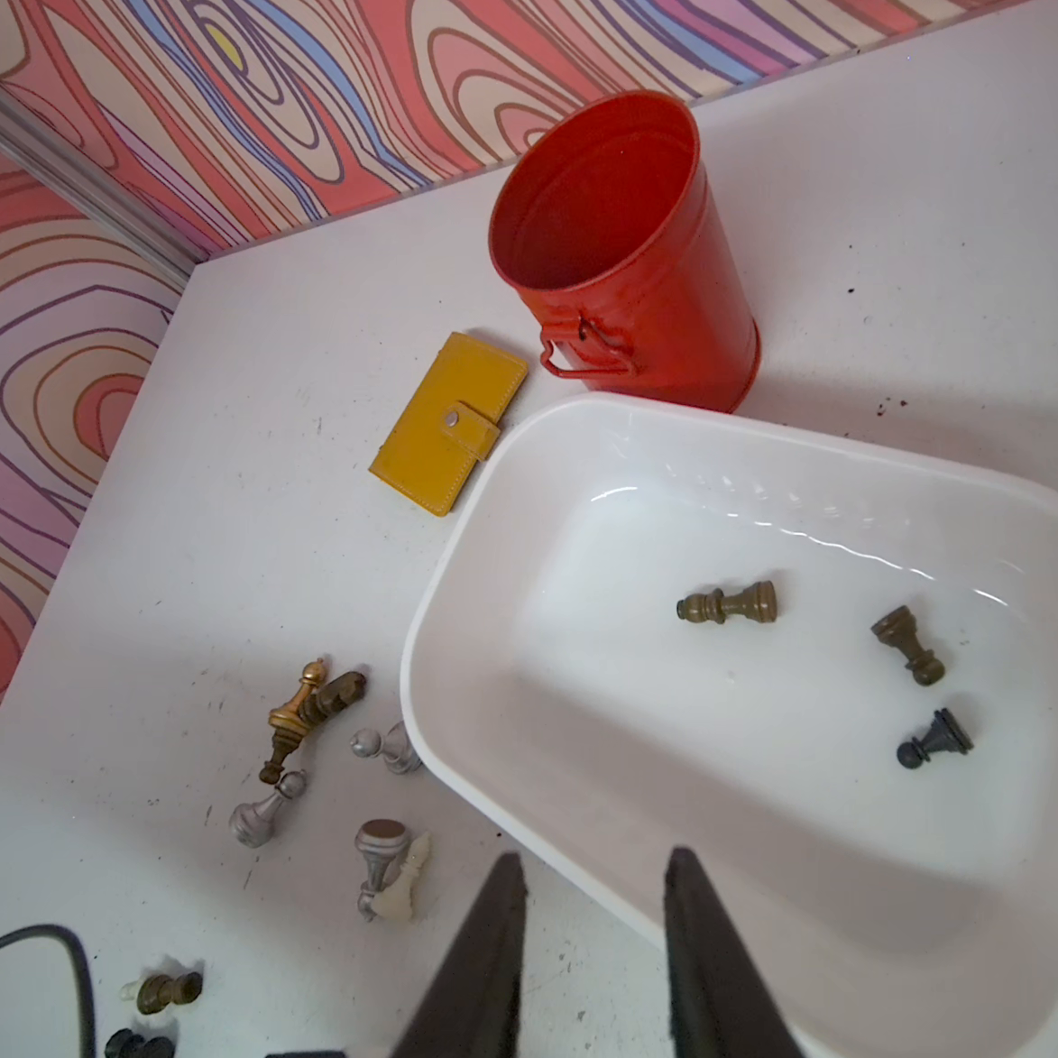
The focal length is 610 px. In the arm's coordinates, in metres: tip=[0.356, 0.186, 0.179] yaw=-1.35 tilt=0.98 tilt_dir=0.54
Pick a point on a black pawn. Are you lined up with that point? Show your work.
Black pawn: at (943, 738)
Going straight down, the gripper lands at: (782, 862)
Error right in the image ≈ 0.063 m
Error up in the image ≈ 0.039 m
Image right, in the arm's axes = (cos(yaw), sin(yaw)) = (cos(-1.35), sin(-1.35)) = (0.219, -0.976)
Image up, in the arm's axes = (-sin(yaw), cos(yaw)) = (0.976, 0.219)
Move = error right × image right + error up × image up = 0.063 × (0.219, -0.976) + 0.039 × (0.976, 0.219) = (0.052, -0.053) m
Target = tip + move = (0.356, 0.186) + (0.052, -0.053) = (0.408, 0.133) m
Length of the move = √(0.052² + (-0.053)²) = 0.074 m
Lined up (within 0.02 m)? 0.074 ≥ 0.02, so no
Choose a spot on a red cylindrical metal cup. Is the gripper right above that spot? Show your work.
Red cylindrical metal cup: at (606, 231)
Going straight down, the gripper lands at: (782, 862)
Error right in the image ≈ -0.044 m
Error up in the image ≈ 0.265 m
Image right, in the arm's axes = (cos(yaw), sin(yaw)) = (cos(-1.35), sin(-1.35)) = (0.219, -0.976)
Image up, in the arm's axes = (-sin(yaw), cos(yaw)) = (0.976, 0.219)
Move = error right × image right + error up × image up = -0.044 × (0.219, -0.976) + 0.265 × (0.976, 0.219) = (0.249, 0.101) m
Target = tip + move = (0.356, 0.186) + (0.249, 0.101) = (0.605, 0.287) m
Length of the move = √(0.249² + 0.101²) = 0.269 m
Lined up (within 0.02 m)? 0.269 ≥ 0.02, so no
